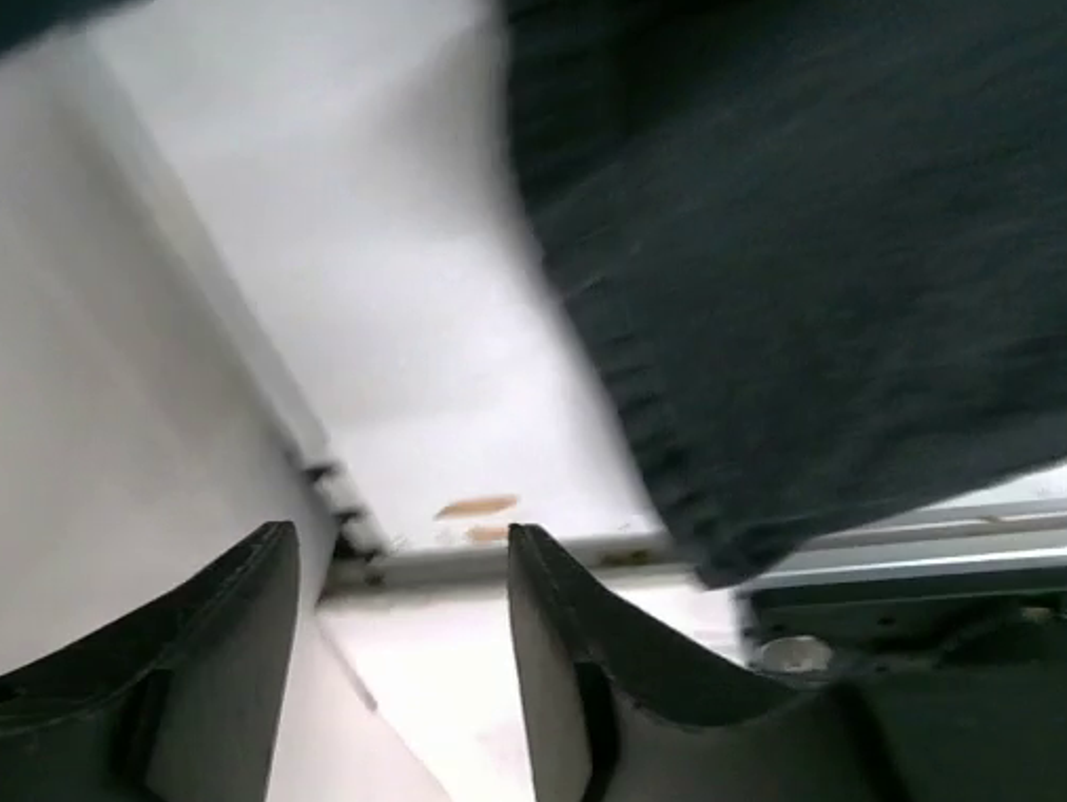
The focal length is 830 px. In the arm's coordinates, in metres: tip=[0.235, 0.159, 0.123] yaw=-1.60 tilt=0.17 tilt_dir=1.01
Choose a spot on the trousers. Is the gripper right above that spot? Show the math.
Trousers: at (804, 250)
Where the gripper would land: (468, 219)
Gap right in the image ≈ 0.088 m
Gap up in the image ≈ 0.001 m
Image right, in the arm's axes = (cos(yaw), sin(yaw)) = (cos(-1.60), sin(-1.60)) = (-0.029, -1.000)
Image up, in the arm's axes = (-sin(yaw), cos(yaw)) = (1.000, -0.029)
Move = gap right × image right + gap up × image up = 0.088 × (-0.029, -1.000) + 0.001 × (1.000, -0.029) = (-0.002, -0.088) m
Target = tip + move = (0.235, 0.159) + (-0.002, -0.088) = (0.233, 0.071) m
Distance to move = √((-0.002)² + (-0.088)²) = 0.088 m
Lined up (within 0.02 m)? 0.088 ≥ 0.02, so no
